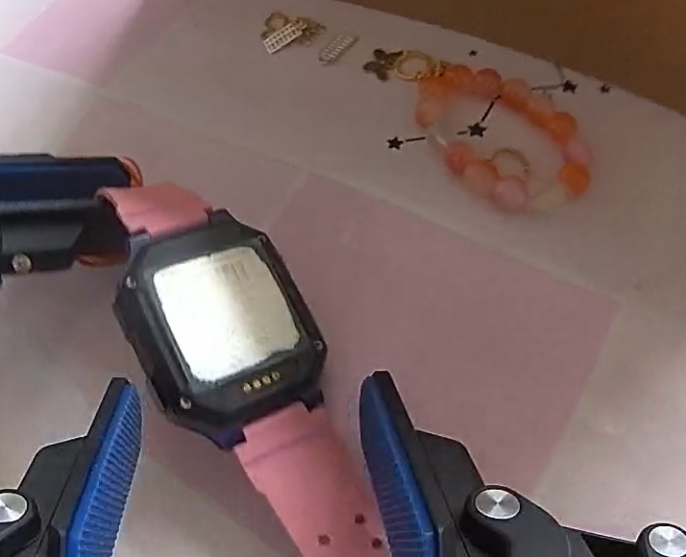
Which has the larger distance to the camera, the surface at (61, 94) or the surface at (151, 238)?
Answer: The more distant is the surface at (61, 94).
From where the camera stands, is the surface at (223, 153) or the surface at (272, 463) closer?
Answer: The surface at (272, 463), I think.
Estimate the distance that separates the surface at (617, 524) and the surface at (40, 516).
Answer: ~12 cm
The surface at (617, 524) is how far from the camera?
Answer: The camera is 12 cm from the surface at (617, 524).
